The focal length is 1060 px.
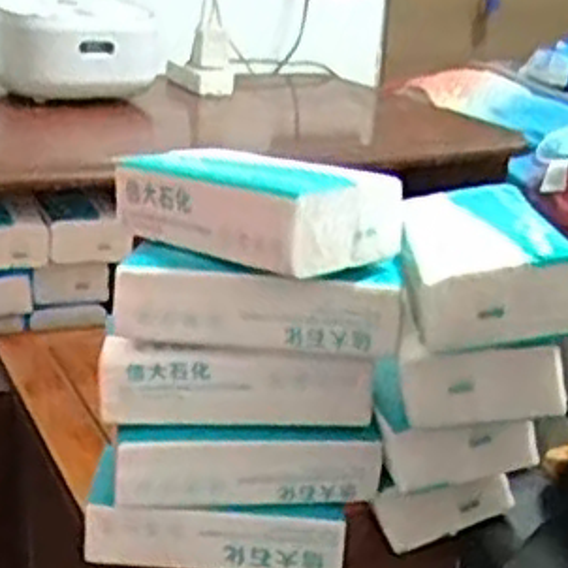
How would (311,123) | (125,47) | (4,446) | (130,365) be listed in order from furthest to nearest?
(311,123) → (125,47) → (4,446) → (130,365)

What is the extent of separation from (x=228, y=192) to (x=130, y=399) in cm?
14.9

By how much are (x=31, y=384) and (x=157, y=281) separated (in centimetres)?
44.6

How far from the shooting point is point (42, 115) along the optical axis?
1.334m

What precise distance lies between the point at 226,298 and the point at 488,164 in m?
0.821

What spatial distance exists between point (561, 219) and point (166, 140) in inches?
21.00

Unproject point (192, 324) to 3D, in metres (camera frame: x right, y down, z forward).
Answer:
(-0.056, 0.025, 0.652)

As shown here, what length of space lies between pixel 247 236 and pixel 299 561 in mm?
239

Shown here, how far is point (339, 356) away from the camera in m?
0.647

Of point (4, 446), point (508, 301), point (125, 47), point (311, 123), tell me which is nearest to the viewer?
point (508, 301)

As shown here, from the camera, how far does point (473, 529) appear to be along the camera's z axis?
736mm

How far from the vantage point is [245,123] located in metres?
1.569

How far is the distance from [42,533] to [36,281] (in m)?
0.282

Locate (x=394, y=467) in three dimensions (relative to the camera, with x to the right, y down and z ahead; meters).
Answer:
(0.070, 0.117, 0.673)

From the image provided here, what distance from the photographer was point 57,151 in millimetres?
1363

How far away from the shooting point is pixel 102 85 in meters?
1.311

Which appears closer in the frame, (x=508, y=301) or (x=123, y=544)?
(x=508, y=301)

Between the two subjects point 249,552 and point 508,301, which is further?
point 249,552

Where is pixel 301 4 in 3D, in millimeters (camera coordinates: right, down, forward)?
(29, -461, 1777)

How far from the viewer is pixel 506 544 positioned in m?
0.744

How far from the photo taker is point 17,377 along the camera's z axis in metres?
1.052

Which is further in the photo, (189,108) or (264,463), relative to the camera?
(189,108)

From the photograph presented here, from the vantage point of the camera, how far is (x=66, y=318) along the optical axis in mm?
1113
